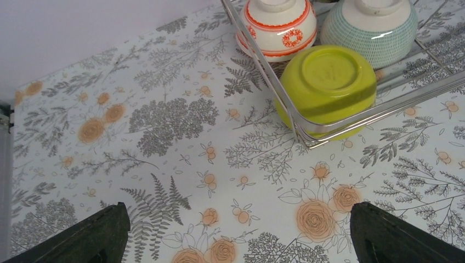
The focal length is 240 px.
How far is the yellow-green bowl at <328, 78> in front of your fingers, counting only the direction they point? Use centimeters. 16.8 centimeters.
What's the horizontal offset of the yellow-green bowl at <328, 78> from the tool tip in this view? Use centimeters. Right by 9.2 centimeters.
